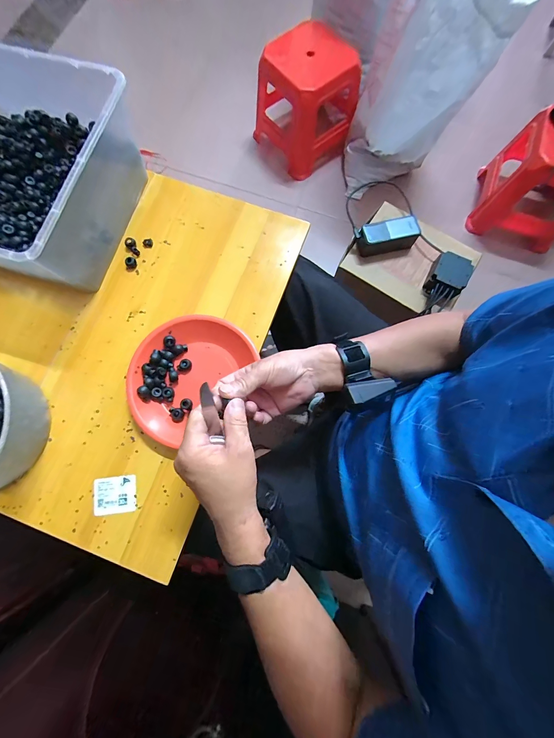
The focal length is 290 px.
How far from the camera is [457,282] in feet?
2.095

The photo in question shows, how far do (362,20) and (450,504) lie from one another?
1222 mm

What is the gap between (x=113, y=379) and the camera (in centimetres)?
45.2

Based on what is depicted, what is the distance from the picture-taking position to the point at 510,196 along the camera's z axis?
3.135 feet

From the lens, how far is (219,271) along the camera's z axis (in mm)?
491

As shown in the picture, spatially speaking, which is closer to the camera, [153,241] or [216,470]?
[216,470]

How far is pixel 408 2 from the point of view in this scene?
65.7 centimetres

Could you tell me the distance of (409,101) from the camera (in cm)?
76.9

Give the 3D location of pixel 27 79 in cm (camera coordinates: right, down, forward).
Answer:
(-36.2, -42.0, 42.0)

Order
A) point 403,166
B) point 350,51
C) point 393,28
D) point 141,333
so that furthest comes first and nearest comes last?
point 403,166 > point 350,51 > point 393,28 > point 141,333

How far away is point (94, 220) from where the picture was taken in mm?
462

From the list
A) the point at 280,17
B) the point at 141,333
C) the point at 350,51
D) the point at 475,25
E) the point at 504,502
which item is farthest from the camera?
the point at 280,17

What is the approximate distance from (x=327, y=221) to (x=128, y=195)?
719 millimetres

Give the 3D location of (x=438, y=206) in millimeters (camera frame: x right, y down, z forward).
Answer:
(705, -709, 1265)

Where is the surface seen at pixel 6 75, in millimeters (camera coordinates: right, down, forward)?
(-395, -429, 422)

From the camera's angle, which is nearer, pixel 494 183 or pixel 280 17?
pixel 494 183

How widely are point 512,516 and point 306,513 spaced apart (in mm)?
334

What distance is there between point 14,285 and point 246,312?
380 millimetres

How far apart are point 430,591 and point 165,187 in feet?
2.146

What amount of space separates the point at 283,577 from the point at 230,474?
11.5 cm

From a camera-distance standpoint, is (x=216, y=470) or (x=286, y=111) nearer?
(x=216, y=470)

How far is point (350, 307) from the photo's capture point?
1.727ft

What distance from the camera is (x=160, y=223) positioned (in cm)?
50.1
